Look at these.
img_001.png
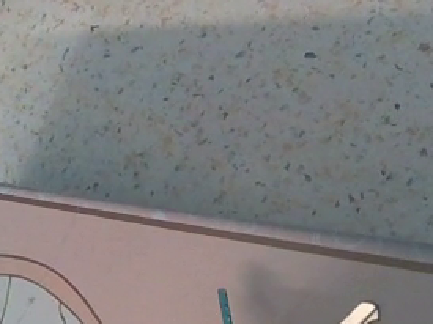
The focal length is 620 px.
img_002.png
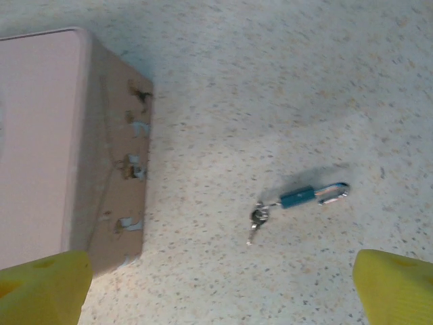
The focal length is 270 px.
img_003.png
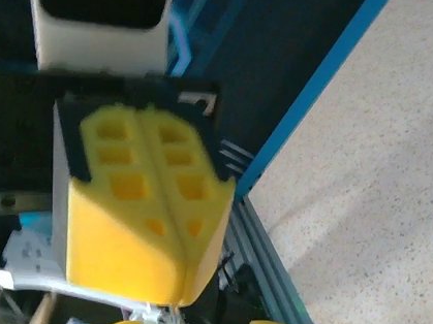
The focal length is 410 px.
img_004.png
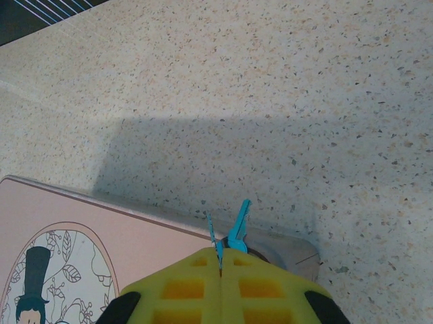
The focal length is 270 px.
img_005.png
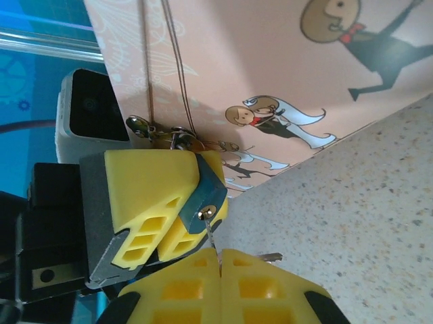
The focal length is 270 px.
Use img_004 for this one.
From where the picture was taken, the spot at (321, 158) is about 17.8 cm away.
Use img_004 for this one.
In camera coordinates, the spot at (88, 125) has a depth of 31.7 cm.
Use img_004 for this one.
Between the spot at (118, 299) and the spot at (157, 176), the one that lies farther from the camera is the spot at (157, 176).
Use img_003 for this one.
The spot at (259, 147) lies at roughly 80.2 cm from the camera.
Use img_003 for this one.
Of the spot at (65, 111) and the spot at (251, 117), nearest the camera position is the spot at (65, 111).
